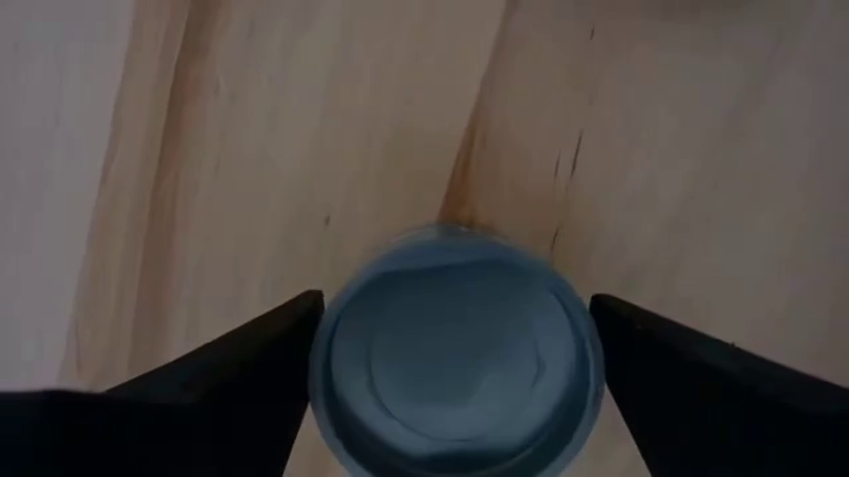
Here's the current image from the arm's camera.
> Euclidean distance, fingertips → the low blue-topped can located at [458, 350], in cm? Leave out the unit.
1.6
